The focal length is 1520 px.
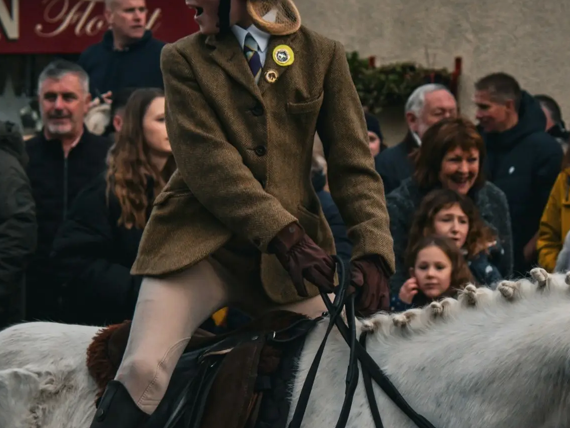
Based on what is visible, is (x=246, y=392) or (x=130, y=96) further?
(x=130, y=96)

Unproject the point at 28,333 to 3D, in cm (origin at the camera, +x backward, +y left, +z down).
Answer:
(-532, 89, 41)

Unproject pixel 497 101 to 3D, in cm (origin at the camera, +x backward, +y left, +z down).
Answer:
(-949, -133, -70)

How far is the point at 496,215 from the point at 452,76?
517 cm

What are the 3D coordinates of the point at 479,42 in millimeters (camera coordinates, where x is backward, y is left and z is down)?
(-13452, -1724, -1525)

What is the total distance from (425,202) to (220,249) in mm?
3449

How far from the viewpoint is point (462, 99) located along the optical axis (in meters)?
13.6

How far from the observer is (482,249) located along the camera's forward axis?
7.95 metres

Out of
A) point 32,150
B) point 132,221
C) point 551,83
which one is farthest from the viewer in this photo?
point 551,83

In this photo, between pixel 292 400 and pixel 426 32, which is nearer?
pixel 292 400

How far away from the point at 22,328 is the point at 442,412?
178 centimetres

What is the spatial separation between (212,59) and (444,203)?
3570 millimetres

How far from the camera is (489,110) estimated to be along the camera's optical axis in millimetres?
9496

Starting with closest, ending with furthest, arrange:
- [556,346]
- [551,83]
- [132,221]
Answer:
[556,346] < [132,221] < [551,83]

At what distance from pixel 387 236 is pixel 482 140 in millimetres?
4020

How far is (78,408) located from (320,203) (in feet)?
3.36

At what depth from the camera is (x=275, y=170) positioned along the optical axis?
461cm

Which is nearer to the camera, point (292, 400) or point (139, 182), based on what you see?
point (292, 400)

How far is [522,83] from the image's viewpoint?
1327 centimetres

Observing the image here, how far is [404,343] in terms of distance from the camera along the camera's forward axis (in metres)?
4.44

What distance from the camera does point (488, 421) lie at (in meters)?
4.18

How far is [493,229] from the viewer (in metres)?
8.16

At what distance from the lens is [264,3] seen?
462cm
